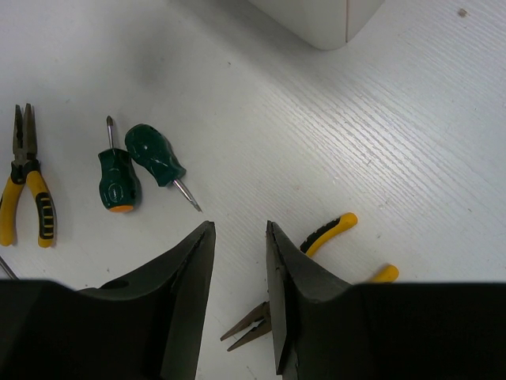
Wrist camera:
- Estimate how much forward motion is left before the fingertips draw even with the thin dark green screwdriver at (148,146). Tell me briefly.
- 4.9 in more.
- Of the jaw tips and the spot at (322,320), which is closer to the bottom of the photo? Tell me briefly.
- The spot at (322,320) is nearer the bottom of the photo than the jaw tips.
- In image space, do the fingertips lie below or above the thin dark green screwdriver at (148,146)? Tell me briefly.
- In the frame, the fingertips are below the thin dark green screwdriver at (148,146).
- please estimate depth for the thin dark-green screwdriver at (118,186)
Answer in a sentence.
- The thin dark-green screwdriver at (118,186) sits about 11.3 in away.
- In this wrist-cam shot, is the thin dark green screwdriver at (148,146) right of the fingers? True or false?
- False.
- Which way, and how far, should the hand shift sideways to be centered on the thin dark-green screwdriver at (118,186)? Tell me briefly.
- Best guess: 4.7 in left.
